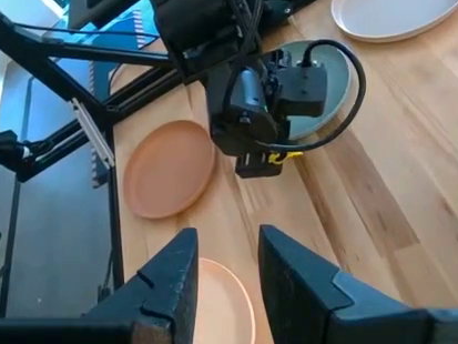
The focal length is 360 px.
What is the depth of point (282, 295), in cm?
8.1
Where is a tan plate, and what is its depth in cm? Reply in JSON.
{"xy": [170, 170], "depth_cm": 63.5}
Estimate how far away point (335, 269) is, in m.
0.076
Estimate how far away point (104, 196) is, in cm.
73.2
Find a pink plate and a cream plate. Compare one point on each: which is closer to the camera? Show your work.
Pink plate: pixel (225, 306), depth ~ 47.1 cm
Cream plate: pixel (404, 6), depth ~ 53.5 cm
Depths: 47.1 < 53.5
Closer to the camera: pink plate
